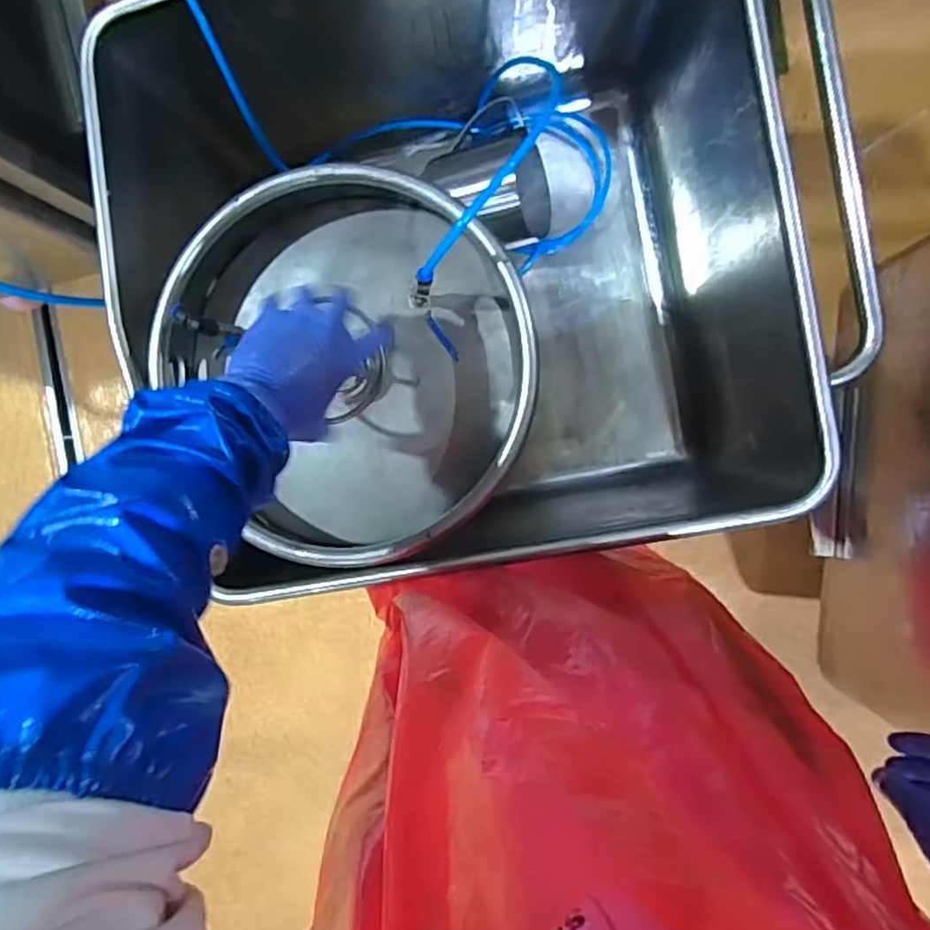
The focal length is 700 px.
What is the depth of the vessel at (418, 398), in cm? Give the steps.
Endpoints: (337, 163), (337, 570)
Physical span: about 41.5 cm
Span in the image = 570 - 163 = 407 px
Distance = focal length * physical span / span in the image = 700 * 41.5 / 407 = 71.4 cm
